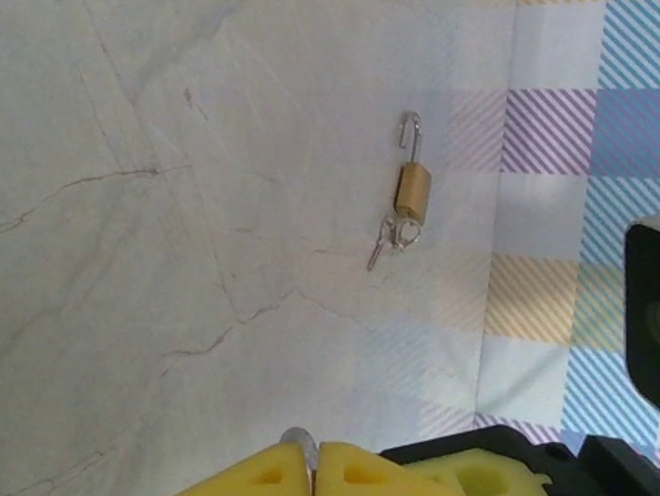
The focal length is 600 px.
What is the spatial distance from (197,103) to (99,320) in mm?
57

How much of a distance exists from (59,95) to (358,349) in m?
0.19

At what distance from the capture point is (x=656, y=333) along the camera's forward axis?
4.92 inches

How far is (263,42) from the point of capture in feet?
0.56

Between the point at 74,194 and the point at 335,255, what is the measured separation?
13.1cm

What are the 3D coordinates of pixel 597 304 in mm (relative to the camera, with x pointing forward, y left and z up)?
(620, -272, -58)

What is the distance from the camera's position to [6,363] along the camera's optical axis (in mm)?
104

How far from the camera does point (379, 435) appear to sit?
313mm

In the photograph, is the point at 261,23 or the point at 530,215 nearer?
the point at 261,23

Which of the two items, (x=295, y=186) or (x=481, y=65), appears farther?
(x=481, y=65)

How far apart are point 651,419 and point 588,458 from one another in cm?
53.3

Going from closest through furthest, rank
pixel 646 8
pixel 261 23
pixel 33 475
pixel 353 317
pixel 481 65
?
pixel 33 475 → pixel 261 23 → pixel 353 317 → pixel 481 65 → pixel 646 8

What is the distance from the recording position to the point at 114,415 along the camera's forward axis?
131 mm

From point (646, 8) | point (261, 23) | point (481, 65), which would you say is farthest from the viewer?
point (646, 8)

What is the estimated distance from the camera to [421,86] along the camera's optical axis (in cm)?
31.7

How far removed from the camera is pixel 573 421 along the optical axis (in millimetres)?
629

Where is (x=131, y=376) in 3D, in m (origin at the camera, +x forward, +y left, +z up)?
(0.135, 0.045, -0.029)

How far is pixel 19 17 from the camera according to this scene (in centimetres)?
10.0

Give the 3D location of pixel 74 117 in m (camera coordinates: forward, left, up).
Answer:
(0.113, 0.049, 0.025)

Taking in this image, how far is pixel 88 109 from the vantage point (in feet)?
0.38

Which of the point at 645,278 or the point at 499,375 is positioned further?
the point at 499,375

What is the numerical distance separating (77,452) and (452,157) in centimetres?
31.9
